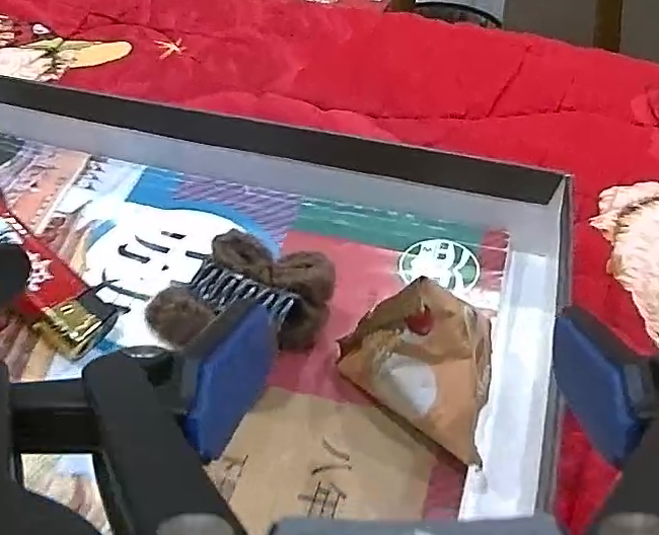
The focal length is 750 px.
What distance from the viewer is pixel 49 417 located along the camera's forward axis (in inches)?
3.53

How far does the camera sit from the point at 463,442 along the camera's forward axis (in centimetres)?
20.9

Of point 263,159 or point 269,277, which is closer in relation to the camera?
point 269,277

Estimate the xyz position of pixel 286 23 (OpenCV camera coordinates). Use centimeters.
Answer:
(-2.8, -14.9, 45.0)

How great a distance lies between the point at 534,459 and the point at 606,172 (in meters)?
0.18

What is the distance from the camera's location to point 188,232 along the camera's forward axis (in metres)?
0.30

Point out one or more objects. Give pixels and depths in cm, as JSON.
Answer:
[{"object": "folded paper packet", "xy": [427, 372], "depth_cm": 21.1}]

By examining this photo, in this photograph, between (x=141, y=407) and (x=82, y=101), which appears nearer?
(x=141, y=407)

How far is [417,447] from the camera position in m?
0.23

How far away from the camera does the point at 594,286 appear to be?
0.28 meters

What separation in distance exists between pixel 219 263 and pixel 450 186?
0.10 metres

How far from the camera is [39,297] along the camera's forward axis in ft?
0.81

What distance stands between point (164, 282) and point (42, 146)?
11.2 cm

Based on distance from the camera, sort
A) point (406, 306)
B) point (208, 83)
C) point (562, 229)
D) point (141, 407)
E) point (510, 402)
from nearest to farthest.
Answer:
point (141, 407), point (406, 306), point (510, 402), point (562, 229), point (208, 83)

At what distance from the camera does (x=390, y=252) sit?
28.7cm

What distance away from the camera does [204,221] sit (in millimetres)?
304

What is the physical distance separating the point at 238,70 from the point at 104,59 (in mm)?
85

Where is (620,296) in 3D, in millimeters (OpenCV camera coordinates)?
(110, 13, 274)
